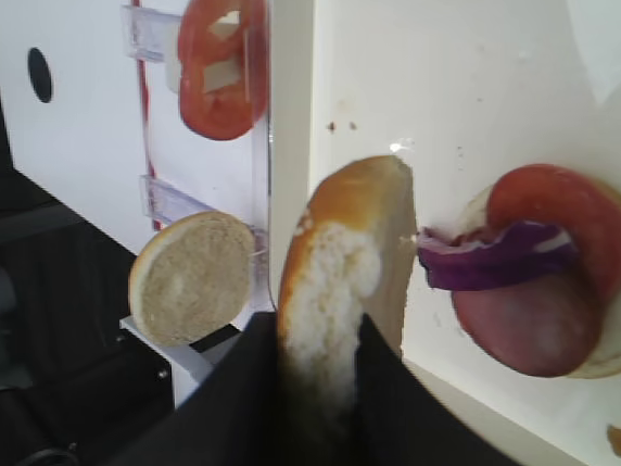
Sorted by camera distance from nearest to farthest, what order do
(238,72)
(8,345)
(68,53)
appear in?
(238,72) < (68,53) < (8,345)

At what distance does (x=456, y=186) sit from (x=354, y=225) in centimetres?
16.7

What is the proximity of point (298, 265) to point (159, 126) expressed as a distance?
0.361 meters

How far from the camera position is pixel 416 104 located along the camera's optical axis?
0.252m

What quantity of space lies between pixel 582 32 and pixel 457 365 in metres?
0.170

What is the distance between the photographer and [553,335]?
0.660ft

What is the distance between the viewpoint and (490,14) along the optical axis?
21.5cm

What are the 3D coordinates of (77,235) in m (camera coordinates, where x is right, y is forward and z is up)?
(-1.050, 2.415, -0.008)

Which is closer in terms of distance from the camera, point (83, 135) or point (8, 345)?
point (83, 135)

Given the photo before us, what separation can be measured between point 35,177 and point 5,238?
1.408m

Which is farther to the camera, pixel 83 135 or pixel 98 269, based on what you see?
pixel 98 269

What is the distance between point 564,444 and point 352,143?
0.178 metres

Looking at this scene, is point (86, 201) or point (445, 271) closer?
point (445, 271)

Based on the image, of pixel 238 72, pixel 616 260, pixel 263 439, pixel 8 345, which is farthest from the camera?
pixel 8 345

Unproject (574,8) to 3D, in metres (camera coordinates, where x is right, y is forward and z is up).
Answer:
(0.098, 0.193, 0.083)

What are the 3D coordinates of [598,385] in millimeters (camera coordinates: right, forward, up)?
(123, 230, -65)

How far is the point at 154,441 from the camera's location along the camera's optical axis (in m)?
0.073

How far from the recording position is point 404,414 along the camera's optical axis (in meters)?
0.079

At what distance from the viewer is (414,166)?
0.862ft

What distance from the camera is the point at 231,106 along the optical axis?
1.011ft

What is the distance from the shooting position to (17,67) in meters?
0.598

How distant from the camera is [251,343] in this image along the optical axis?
0.332 ft
